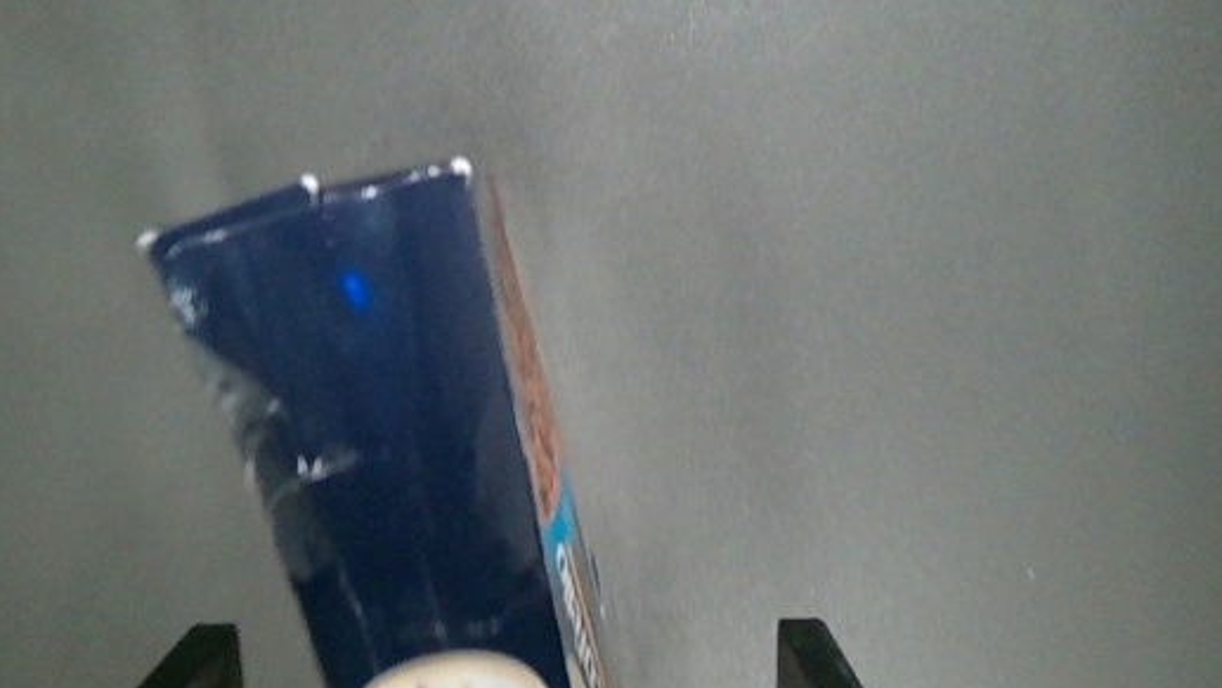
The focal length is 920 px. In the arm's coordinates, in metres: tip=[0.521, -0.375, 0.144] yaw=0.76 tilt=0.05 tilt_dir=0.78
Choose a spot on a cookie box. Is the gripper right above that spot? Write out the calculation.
Cookie box: at (407, 516)
Spot straight below the gripper: (501, 622)
Error right in the picture ≈ -0.014 m
Error up in the picture ≈ 0.024 m
Picture right, in the arm's axes = (cos(yaw), sin(yaw)) = (cos(0.76), sin(0.76)) = (0.725, 0.689)
Picture up, in the arm's axes = (-sin(yaw), cos(yaw)) = (-0.689, 0.725)
Move = error right × picture right + error up × picture up = -0.014 × (0.725, 0.689) + 0.024 × (-0.689, 0.725) = (-0.027, 0.008) m
Goal = tip + move = (0.521, -0.375) + (-0.027, 0.008) = (0.494, -0.367) m
Distance to move = √((-0.027)² + 0.008²) = 0.028 m
Lined up (within 0.02 m)? 0.028 ≥ 0.02, so no
